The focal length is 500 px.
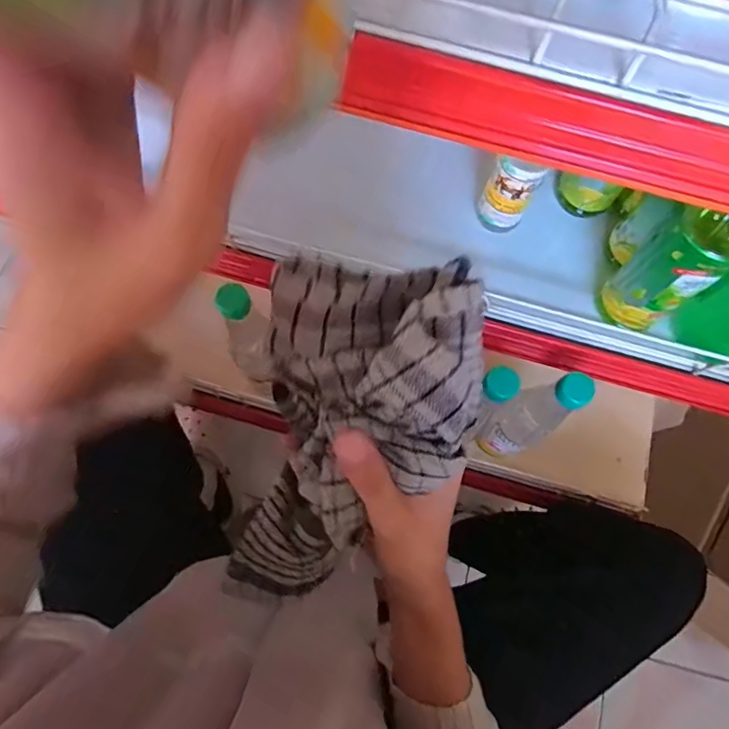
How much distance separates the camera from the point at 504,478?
68.0cm

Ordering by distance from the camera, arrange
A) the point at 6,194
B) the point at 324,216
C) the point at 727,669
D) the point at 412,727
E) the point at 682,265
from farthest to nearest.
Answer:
the point at 727,669 → the point at 324,216 → the point at 682,265 → the point at 412,727 → the point at 6,194

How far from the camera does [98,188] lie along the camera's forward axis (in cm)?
12.7

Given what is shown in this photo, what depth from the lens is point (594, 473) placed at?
0.68 meters

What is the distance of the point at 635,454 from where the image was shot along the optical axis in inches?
26.68

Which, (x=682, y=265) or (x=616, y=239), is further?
(x=616, y=239)

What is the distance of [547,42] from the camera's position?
21.8cm

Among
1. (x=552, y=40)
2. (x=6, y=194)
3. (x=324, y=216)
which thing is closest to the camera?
(x=6, y=194)

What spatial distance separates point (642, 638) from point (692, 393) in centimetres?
24.8

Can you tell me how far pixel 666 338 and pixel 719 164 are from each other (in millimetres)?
251

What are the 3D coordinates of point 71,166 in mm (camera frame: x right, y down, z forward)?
(-71, -48, 122)

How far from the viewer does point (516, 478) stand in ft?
2.21

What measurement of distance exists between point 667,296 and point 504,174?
0.529 feet

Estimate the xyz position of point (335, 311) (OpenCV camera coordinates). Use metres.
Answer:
(-0.012, -0.022, 0.211)

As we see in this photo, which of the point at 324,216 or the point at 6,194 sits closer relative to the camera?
the point at 6,194

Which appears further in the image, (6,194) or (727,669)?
(727,669)

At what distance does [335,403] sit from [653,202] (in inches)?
13.73

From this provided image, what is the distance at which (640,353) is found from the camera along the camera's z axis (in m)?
0.47

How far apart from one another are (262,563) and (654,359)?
39.6 centimetres

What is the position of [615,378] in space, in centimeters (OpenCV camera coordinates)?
(24.4, 1.4, 48.9)

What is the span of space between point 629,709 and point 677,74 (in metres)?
1.27

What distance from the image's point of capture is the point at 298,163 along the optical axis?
414mm

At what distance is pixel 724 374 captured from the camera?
0.45 meters
